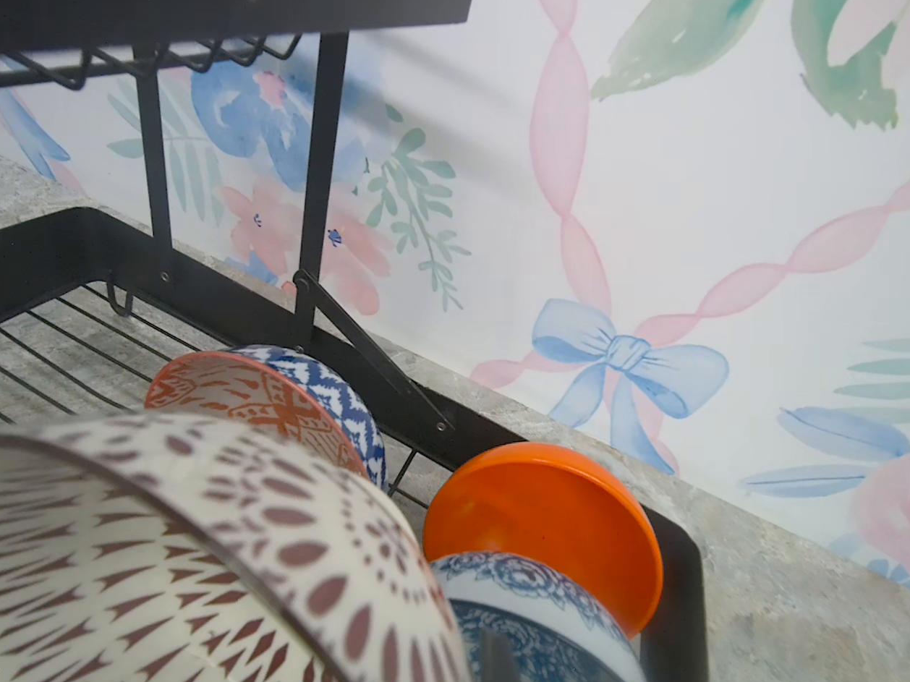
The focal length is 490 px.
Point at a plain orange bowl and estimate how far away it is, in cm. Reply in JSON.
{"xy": [531, 500], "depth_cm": 22.7}
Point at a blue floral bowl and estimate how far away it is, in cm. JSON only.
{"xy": [575, 657], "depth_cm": 15.0}
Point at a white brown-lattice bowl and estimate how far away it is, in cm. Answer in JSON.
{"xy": [179, 606], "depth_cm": 12.4}
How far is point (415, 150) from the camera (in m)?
0.331
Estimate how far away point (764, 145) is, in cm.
27.7
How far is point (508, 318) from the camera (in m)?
0.379
